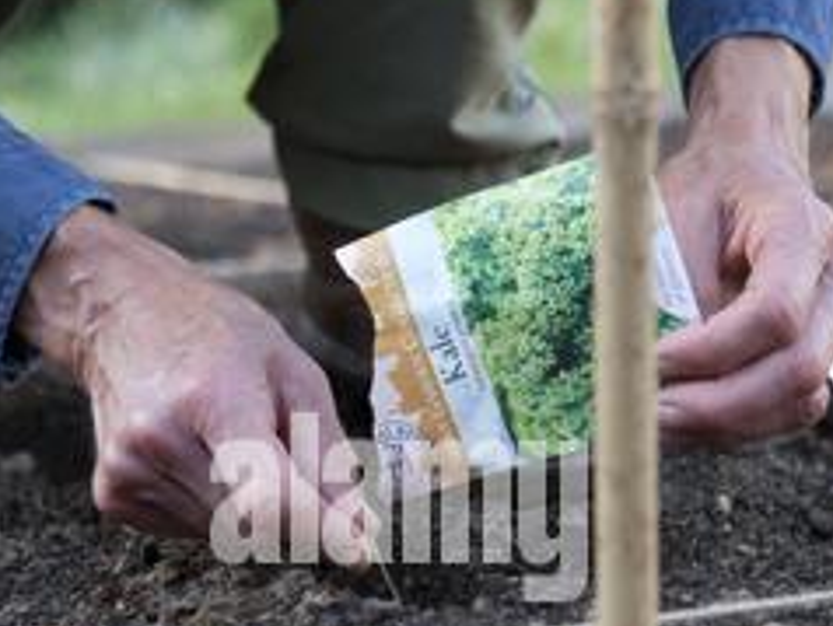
the seed packet at pixel (491,326) real width: 0.09m.
the seed packet at pixel (491,326) depth value: 1.02m.
